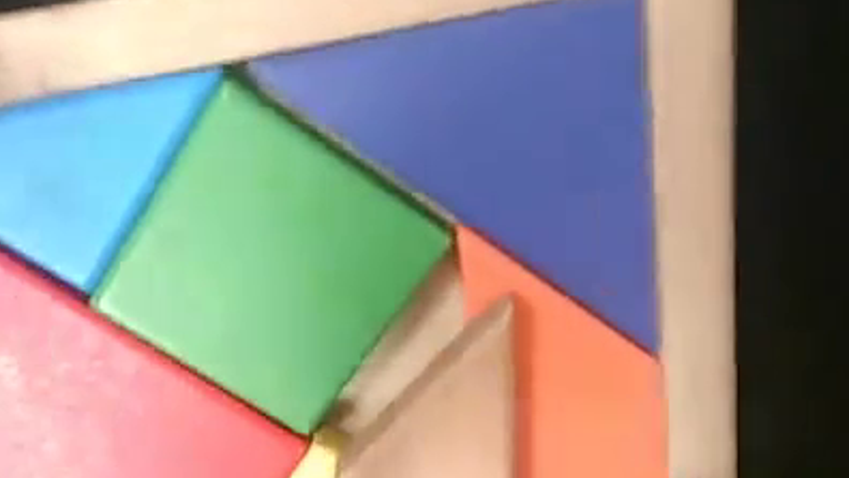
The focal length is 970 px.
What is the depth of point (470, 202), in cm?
13.1
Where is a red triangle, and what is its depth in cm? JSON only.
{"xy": [121, 468], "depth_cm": 14.9}
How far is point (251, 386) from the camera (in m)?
0.141
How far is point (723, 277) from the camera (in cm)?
13.5
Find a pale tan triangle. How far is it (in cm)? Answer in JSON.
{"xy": [429, 468], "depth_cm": 13.9}
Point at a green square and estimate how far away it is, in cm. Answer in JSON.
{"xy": [273, 258], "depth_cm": 13.3}
